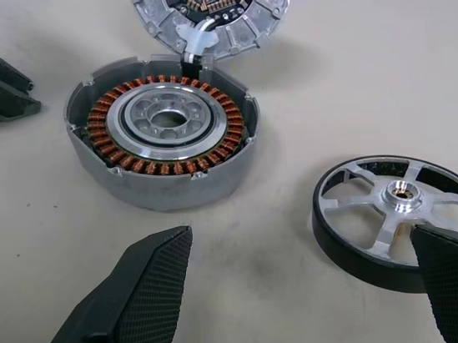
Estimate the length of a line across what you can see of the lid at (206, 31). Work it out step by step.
Real size ≈ 7.2 cm
Edge pixels: (148, 31), (273, 31)
Size in pixels = 273 - 148 = 125 px
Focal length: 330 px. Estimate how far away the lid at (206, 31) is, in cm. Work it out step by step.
Depth = focal length * real size / size in pixels = 330 * 7.2 / 125 = 19.0 cm
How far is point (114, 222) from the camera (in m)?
0.153
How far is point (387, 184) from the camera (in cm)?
15.9
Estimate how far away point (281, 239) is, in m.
0.159
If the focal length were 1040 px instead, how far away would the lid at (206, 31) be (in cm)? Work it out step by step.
Depth = focal length * real size / size in pixels = 1040 * 7.2 / 125 = 59.9 cm
